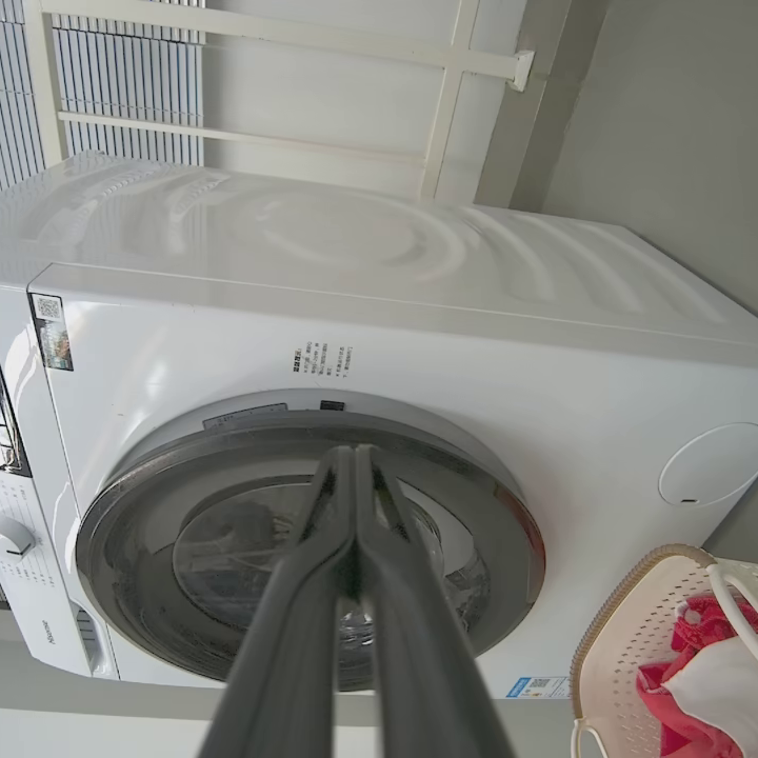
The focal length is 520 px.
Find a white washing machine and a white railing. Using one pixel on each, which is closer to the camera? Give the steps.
White washing machine: at (182, 324), depth ~ 38.2 cm
White railing: at (449, 56), depth ~ 94.3 cm
Depths: 38.2 < 94.3
Closer: white washing machine
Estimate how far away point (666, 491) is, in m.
0.47
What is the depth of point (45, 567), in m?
0.56
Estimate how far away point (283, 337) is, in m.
0.39
